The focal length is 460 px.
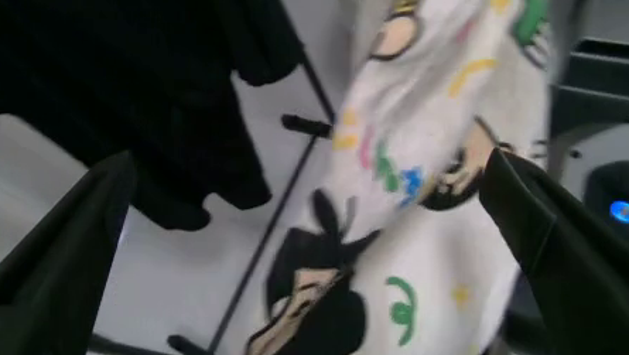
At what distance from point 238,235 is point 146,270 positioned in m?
0.30

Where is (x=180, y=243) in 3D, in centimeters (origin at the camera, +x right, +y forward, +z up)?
(-40.8, 136.4, -20.3)

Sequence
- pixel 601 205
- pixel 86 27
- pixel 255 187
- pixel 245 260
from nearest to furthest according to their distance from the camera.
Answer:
pixel 601 205
pixel 86 27
pixel 255 187
pixel 245 260

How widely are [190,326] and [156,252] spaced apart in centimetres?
25.6

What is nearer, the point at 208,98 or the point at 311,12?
the point at 208,98

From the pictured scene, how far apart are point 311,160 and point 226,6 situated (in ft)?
2.77

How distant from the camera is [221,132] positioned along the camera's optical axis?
0.78 m

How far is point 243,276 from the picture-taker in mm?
1285

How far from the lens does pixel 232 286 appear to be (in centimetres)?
127.6

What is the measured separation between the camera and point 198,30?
0.61 metres

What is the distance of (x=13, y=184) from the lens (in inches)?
44.19

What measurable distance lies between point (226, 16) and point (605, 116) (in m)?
0.44

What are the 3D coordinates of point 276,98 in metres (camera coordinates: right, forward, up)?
(-0.131, 1.530, 0.261)

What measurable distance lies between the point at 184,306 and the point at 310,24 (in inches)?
42.55

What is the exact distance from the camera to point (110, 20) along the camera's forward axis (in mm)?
566

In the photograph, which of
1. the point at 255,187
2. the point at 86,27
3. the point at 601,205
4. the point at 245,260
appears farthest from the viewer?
the point at 245,260

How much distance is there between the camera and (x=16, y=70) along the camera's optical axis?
0.57 meters

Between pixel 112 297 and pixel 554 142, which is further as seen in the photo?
pixel 112 297

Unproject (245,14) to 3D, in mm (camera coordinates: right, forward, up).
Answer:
(-93, 607, 216)

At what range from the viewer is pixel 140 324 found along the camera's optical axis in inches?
50.08

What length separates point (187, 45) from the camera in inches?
24.59

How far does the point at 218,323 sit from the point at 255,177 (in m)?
0.52

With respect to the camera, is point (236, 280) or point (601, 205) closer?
point (601, 205)
